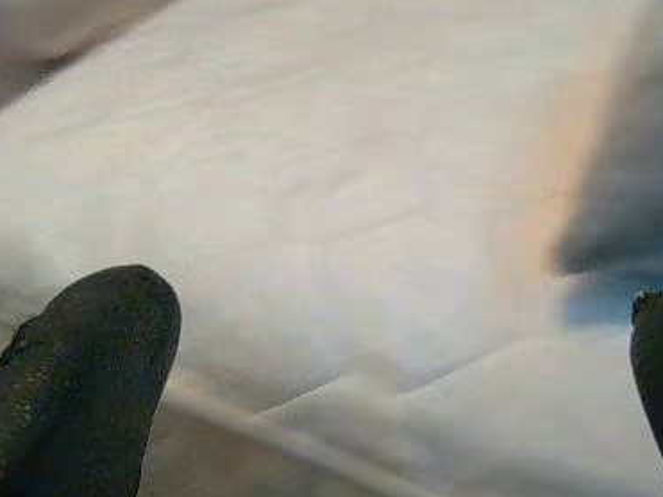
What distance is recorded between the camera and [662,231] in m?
0.336

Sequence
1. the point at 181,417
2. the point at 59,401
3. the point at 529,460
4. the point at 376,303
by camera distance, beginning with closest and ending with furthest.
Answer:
1. the point at 59,401
2. the point at 529,460
3. the point at 376,303
4. the point at 181,417

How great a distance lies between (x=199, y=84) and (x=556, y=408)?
0.494 metres

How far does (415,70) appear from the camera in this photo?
2.119 feet

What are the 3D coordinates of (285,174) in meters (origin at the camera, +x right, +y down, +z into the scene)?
(-0.035, -0.056, 0.562)

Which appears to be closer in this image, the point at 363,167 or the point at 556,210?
the point at 556,210

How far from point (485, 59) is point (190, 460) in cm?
41.2

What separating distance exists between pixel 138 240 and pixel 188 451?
6.51 inches

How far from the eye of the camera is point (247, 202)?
549 millimetres

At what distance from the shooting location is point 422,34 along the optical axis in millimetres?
702

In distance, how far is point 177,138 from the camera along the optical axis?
645 millimetres

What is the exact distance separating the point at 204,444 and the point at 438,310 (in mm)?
219

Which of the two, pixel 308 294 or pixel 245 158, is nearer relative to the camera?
pixel 308 294

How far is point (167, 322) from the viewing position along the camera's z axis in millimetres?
100

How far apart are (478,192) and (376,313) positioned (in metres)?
0.113

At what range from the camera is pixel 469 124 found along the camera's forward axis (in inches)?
21.87

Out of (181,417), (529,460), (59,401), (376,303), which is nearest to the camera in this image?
(59,401)

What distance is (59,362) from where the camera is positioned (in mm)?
74

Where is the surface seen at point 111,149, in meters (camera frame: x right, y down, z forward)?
(-0.196, -0.088, 0.662)

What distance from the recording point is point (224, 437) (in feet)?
1.679

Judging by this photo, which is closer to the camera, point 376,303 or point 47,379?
point 47,379

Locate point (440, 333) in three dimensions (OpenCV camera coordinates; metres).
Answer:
(0.063, 0.049, 0.420)

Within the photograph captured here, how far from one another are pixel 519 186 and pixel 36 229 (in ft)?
1.299
